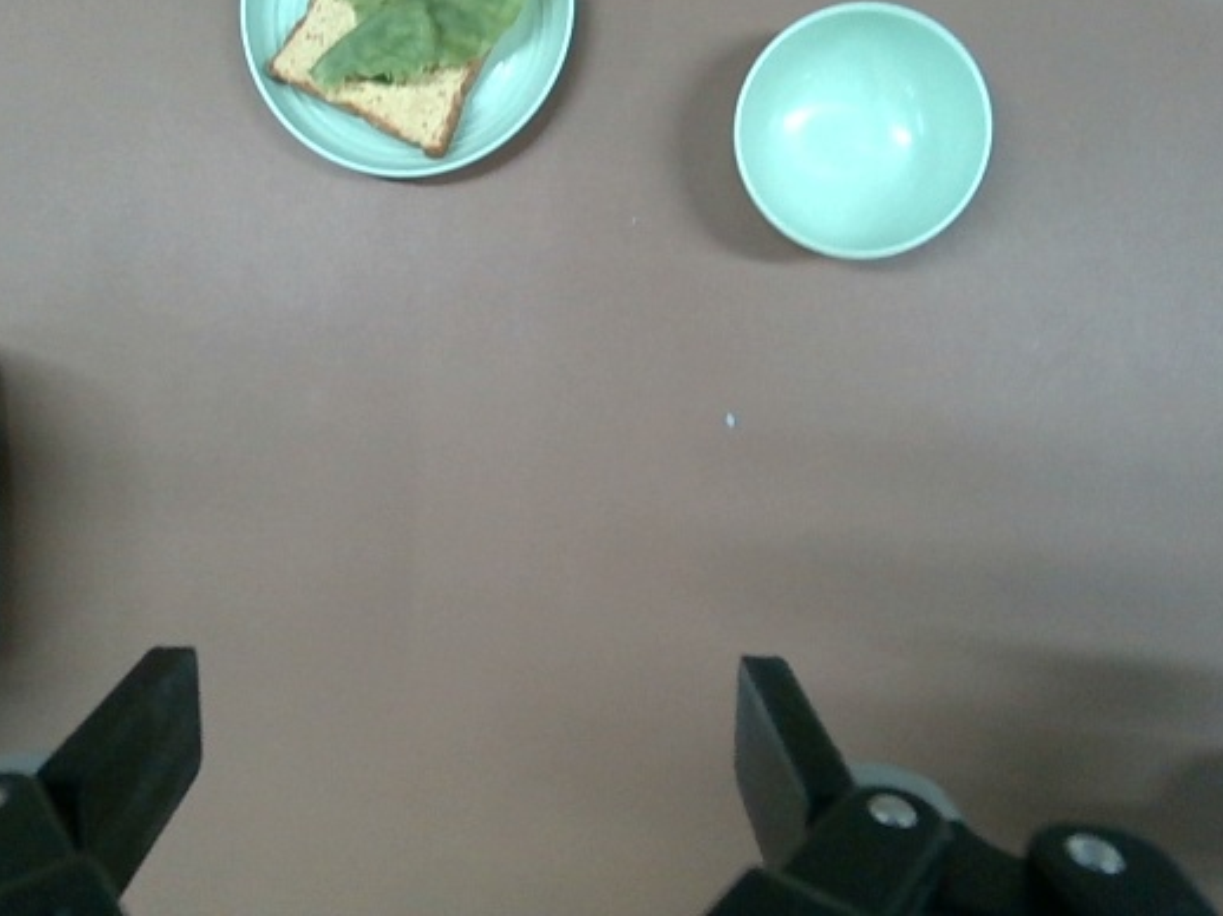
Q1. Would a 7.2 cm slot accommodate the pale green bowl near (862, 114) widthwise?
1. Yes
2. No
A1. 2.

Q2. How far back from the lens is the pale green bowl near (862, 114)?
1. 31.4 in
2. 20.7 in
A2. 2.

